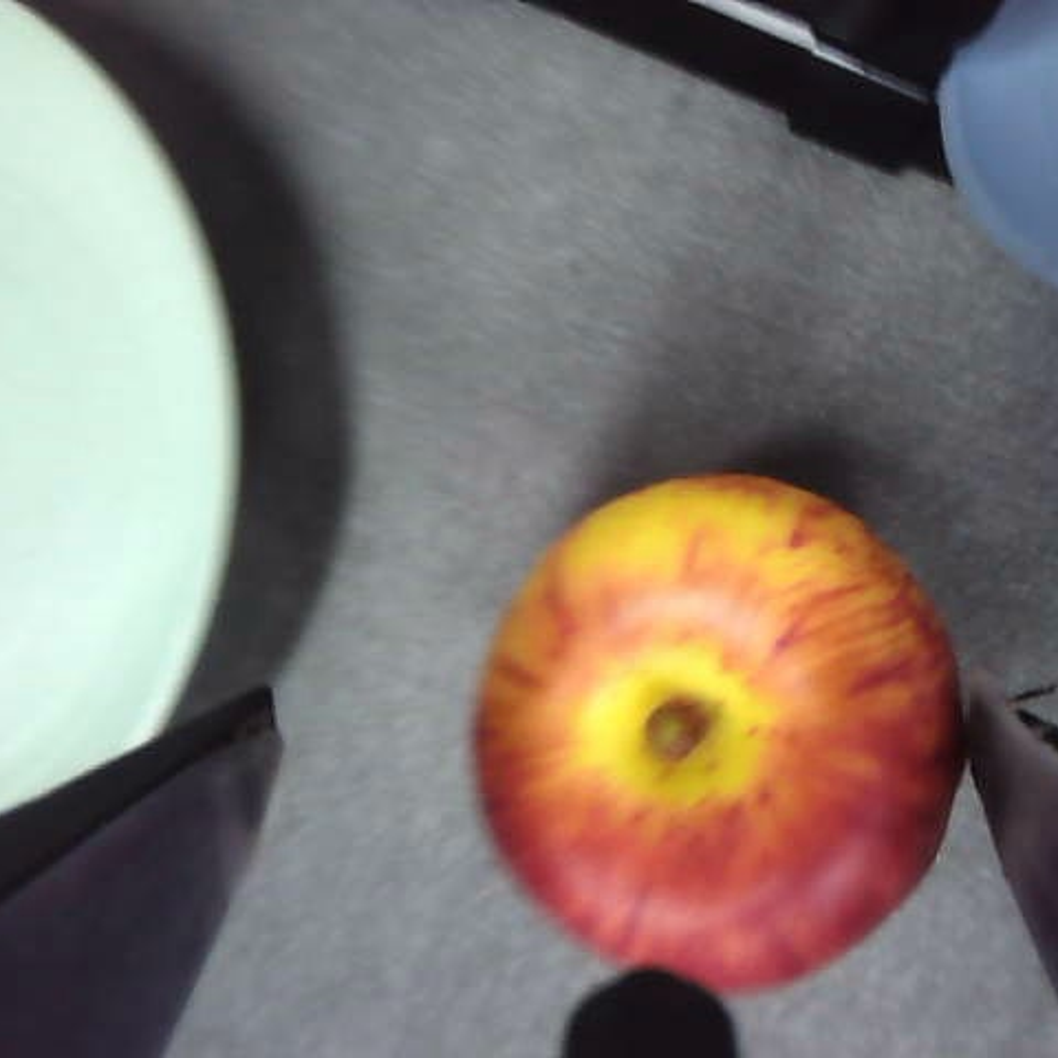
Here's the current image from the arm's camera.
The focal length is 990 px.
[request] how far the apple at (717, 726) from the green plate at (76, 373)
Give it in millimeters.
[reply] 147 millimeters
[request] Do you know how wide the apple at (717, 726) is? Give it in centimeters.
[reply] 6.5 centimeters
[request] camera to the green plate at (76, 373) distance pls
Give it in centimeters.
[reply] 19.4 centimeters
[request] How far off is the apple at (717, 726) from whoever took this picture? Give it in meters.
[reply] 0.127 meters
